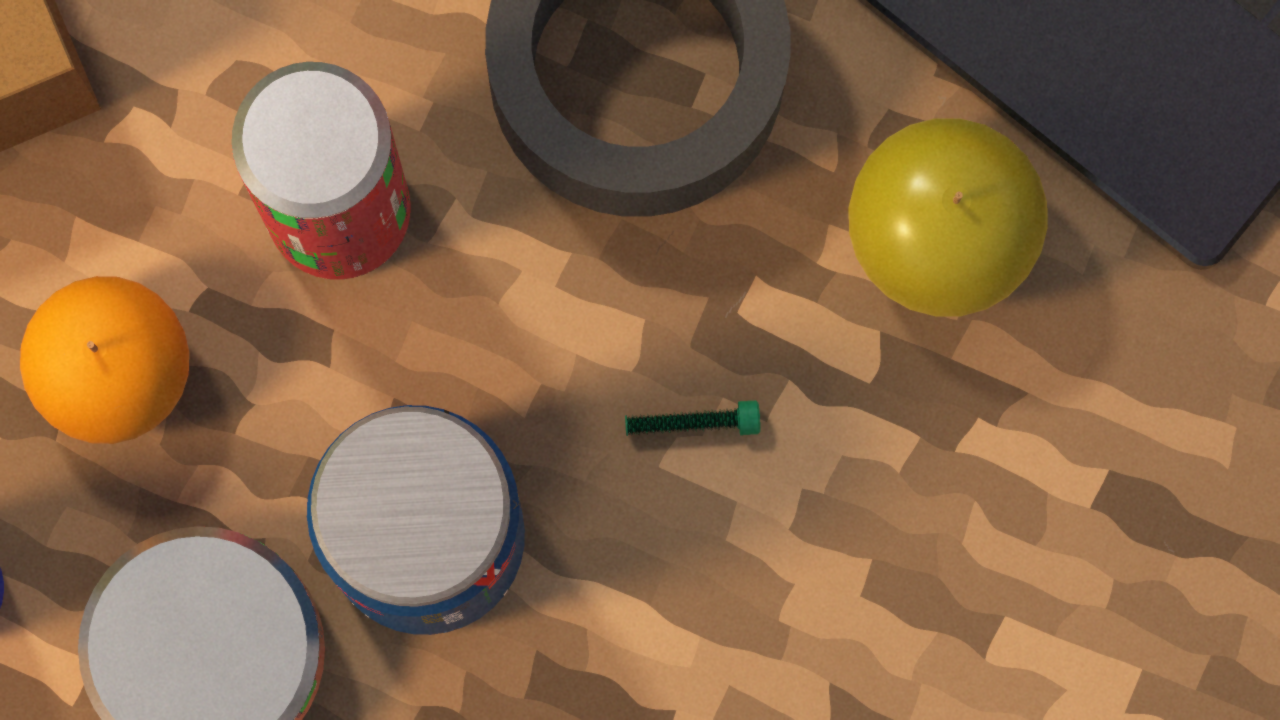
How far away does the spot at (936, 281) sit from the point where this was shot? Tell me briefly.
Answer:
Estimated at 1.3 metres.
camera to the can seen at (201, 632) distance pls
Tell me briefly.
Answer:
Looks like 1.3 metres.
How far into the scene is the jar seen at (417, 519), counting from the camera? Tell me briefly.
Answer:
The camera is 1.2 metres from the jar seen at (417, 519).
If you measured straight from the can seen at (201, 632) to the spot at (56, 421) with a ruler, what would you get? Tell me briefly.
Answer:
Roughly 0.1 metres.
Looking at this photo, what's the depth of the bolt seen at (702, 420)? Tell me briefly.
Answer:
Its depth is about 1.3 metres.
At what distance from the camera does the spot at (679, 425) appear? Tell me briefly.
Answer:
Roughly 1.3 metres from the viewpoint.
